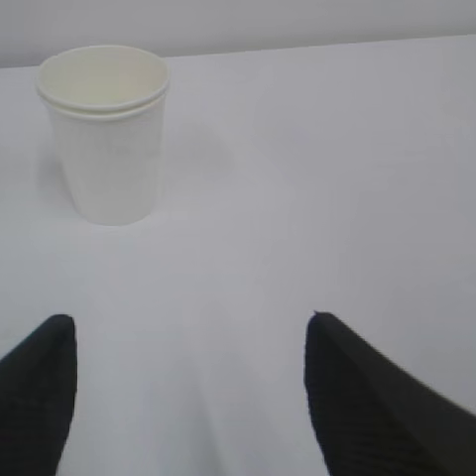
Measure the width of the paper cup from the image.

5.9 cm

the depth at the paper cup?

29.0 cm

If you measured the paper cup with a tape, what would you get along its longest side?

10.5 cm

